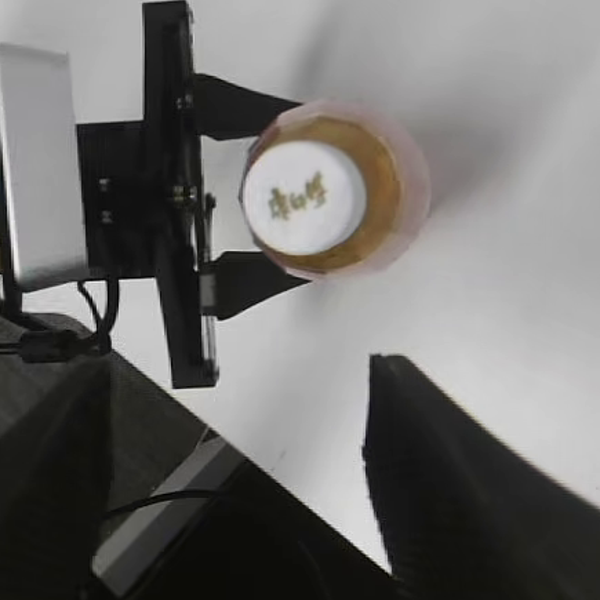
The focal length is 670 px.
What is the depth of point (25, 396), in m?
1.554
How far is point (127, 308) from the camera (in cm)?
46.5
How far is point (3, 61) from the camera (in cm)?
18.7
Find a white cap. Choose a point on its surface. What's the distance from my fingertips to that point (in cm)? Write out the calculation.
Where the fingertips would meet: at (239, 407), depth: about 12.1 cm
White cap: at (305, 195), depth: about 18.8 cm
Forward = object depth - fingertip depth = 18.8 - 12.1 = 6.7 cm
Right of the fingertips: about 1.8 cm
Down from the fingertips: about -4.5 cm
Distance = sqrt(forward^2 + right^2 + down^2) = sqrt(6.7^2 + 1.8^2 + (-4.5)^2) = 8.3 cm
